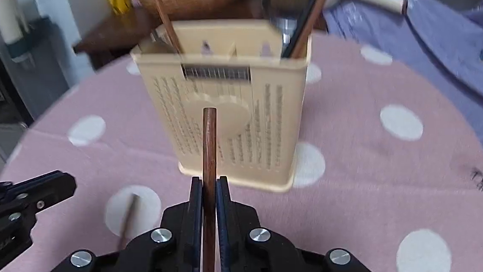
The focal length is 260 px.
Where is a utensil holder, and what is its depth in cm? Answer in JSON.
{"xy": [227, 68], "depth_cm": 18.0}
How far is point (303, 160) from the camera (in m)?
0.286
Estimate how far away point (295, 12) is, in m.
0.184
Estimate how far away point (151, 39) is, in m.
0.229
